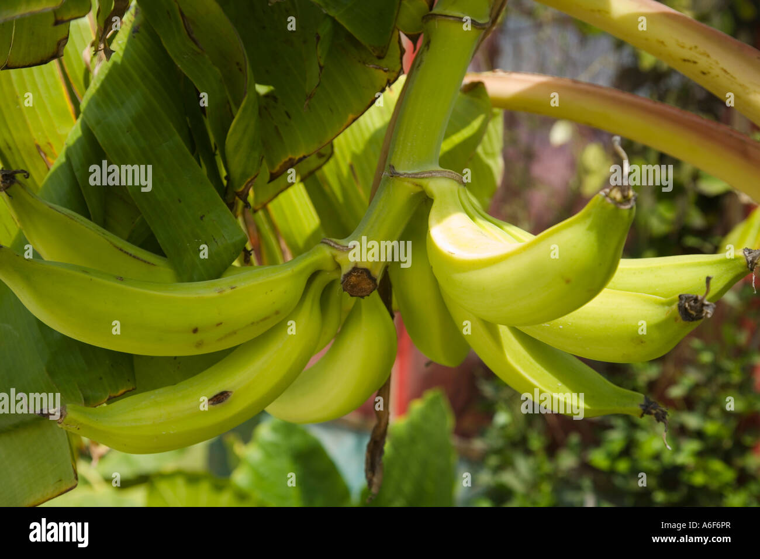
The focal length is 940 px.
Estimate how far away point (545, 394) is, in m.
0.603
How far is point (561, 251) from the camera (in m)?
0.528
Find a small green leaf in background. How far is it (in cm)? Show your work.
Pixel: (292, 466)
Edge pixels: (243, 449), (349, 495)
Span in the image = sqrt((349 - 243)**2 + (495 - 449)**2) = 116 px
Actual span ~ 15.6 cm
Distance = focal length * actual span / span in the image = 940 * 15.6 / 116 = 126.4 cm
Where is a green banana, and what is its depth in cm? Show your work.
Pixel: (211, 389)
Edge pixels: (99, 441), (321, 329)
Span in the image = sqrt((321 - 99)**2 + (441 - 329)**2) = 249 px
Actual span ~ 15.5 cm
Distance = focal length * actual span / span in the image = 940 * 15.5 / 249 = 58.5 cm
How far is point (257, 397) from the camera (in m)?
0.594
